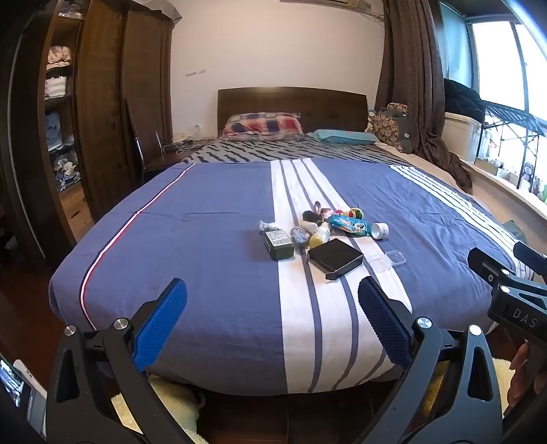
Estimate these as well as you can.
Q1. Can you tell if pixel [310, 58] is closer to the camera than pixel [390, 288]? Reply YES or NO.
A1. NO.

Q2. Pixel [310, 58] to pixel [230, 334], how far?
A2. 7.4 ft.

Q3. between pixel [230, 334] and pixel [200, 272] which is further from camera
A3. Pixel [200, 272].

